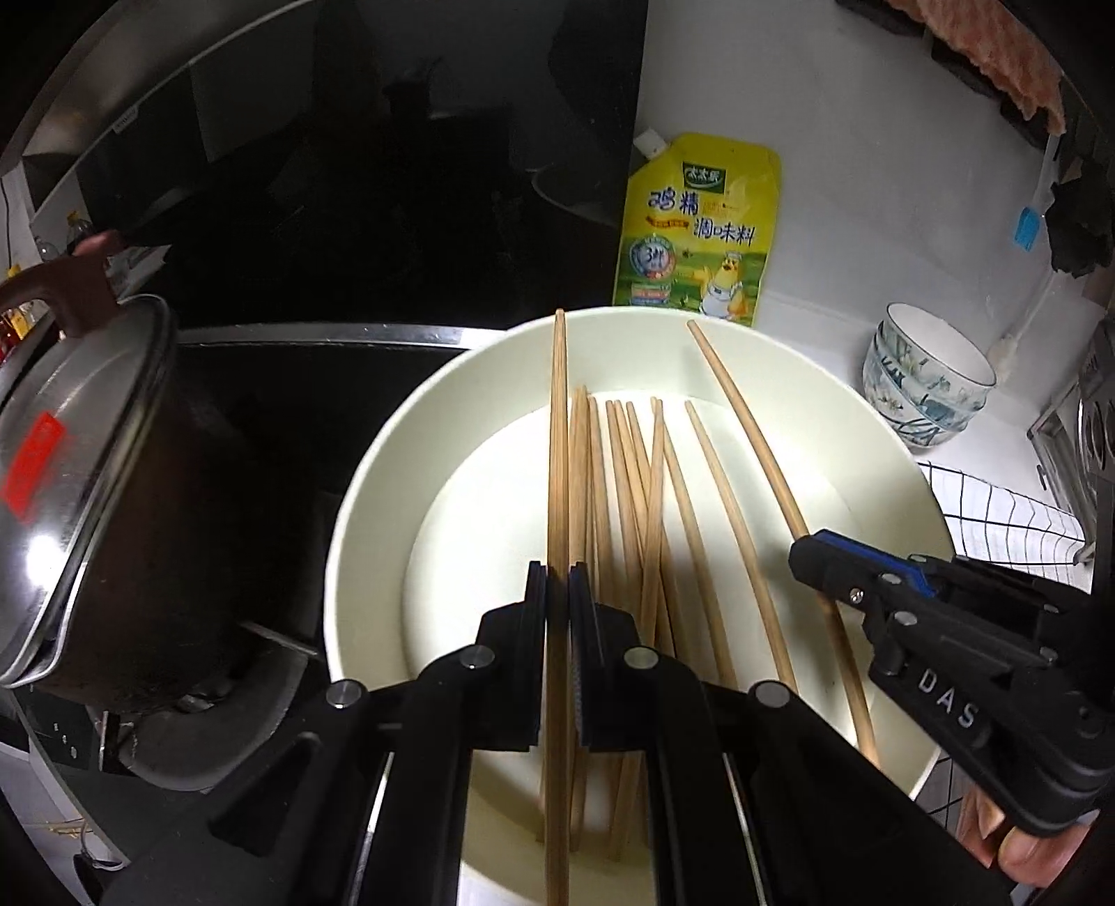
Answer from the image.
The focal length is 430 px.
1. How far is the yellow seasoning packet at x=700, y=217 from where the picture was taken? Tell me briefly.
In this image, the depth of the yellow seasoning packet at x=700, y=217 is roughly 27.4 centimeters.
